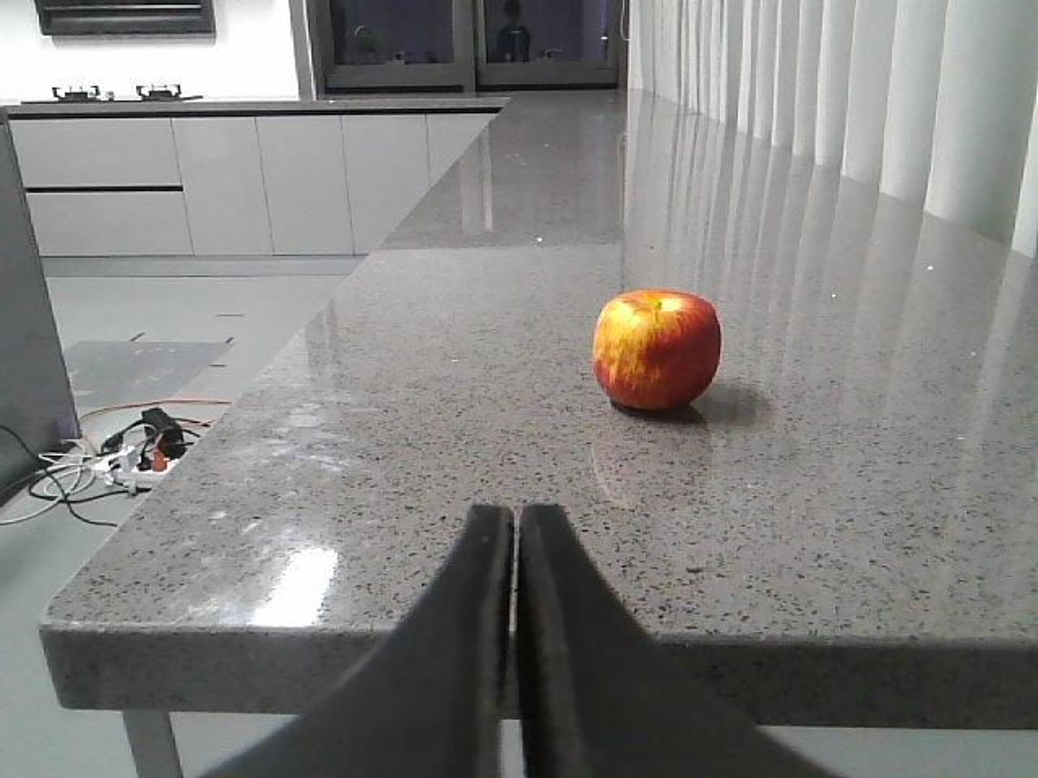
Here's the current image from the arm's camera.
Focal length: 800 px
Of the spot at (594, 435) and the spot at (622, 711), the spot at (622, 711) is higher.
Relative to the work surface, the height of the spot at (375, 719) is 0.143 m.
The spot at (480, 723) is 0.142 m above the work surface.
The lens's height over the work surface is 0.195 m.
